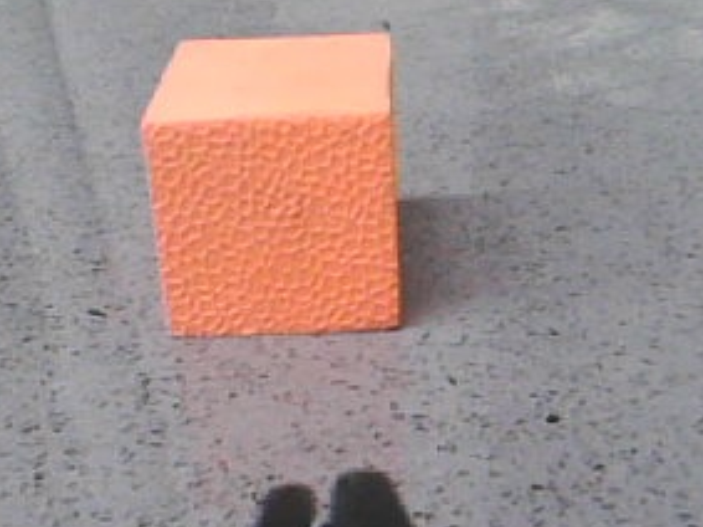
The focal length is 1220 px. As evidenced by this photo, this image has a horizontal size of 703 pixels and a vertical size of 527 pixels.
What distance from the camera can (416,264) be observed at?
347mm

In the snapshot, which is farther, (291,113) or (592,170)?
(592,170)

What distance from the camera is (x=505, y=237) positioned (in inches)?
14.08

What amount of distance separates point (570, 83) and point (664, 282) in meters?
0.159

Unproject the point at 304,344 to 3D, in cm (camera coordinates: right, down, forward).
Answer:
(-1.2, 2.1, 31.1)

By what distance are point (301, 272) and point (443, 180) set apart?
4.12 inches

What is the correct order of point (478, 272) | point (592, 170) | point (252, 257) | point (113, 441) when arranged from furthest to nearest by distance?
1. point (592, 170)
2. point (478, 272)
3. point (252, 257)
4. point (113, 441)

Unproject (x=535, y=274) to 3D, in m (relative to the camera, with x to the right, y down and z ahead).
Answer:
(0.050, 0.003, 0.337)

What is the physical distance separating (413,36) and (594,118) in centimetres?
12.2

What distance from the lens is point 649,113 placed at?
43.8 cm

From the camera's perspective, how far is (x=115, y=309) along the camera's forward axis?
331 mm

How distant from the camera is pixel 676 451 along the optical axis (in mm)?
265

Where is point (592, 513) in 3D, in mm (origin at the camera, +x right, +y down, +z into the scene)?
(48, 50, 249)

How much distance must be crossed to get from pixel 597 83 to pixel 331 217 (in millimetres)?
205

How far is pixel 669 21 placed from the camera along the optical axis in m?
0.530

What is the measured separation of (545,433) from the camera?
0.893 feet

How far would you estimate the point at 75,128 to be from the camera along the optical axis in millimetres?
455

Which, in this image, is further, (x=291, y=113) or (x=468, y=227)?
(x=468, y=227)

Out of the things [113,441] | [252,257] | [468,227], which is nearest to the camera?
[113,441]

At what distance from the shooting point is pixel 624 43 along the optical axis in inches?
20.07

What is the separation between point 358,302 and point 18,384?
0.087 metres

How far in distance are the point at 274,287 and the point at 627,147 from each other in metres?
0.159

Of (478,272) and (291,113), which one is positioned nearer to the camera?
(291,113)
